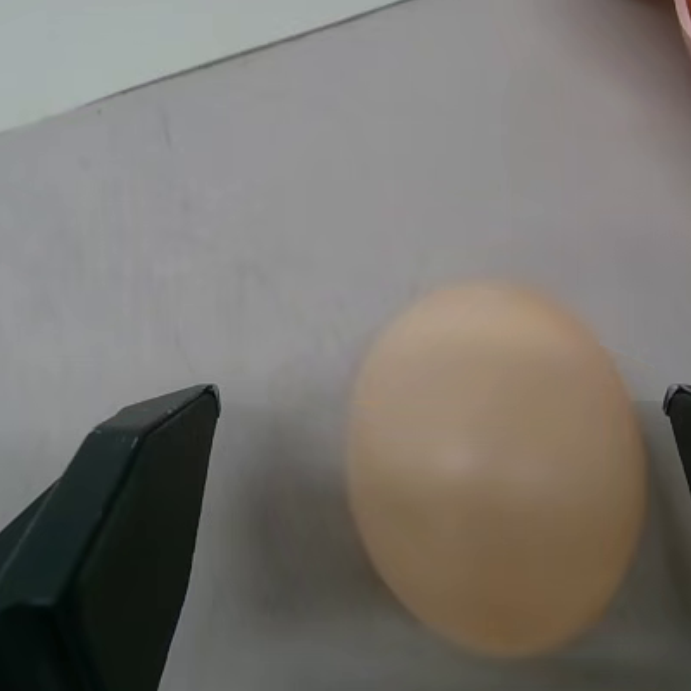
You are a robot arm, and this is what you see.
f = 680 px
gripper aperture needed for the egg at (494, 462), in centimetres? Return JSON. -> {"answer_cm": 4.1}
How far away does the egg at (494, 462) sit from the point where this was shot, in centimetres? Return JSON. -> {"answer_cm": 8.2}
